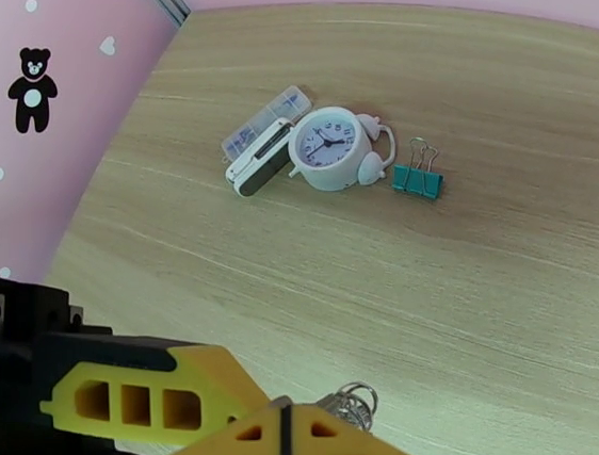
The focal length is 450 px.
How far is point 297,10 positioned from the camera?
0.658 m

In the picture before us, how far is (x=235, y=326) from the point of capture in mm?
481

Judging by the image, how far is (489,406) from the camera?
0.347 meters

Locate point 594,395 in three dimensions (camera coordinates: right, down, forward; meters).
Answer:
(0.263, 0.154, 0.306)

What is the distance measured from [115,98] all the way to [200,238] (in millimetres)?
403

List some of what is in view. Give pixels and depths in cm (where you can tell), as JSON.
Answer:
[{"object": "clear case", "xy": [254, 127]}, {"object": "white clock", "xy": [329, 147], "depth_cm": 48.8}, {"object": "teal binder clip", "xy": [416, 179], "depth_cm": 44.9}]

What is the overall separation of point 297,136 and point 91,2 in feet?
1.650

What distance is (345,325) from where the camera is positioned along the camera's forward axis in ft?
1.423

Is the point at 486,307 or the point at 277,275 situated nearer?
the point at 486,307

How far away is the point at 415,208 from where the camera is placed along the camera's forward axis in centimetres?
45.2

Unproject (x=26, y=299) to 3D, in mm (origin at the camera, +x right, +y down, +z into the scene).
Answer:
(-88, 25, 124)

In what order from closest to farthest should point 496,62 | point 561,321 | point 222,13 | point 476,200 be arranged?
point 561,321 → point 476,200 → point 496,62 → point 222,13

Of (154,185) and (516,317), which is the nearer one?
(516,317)

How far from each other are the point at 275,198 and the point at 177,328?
0.194 meters

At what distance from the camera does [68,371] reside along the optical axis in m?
0.096

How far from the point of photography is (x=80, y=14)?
0.651 m

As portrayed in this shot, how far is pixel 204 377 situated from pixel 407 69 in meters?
0.510

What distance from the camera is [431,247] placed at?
0.429 m
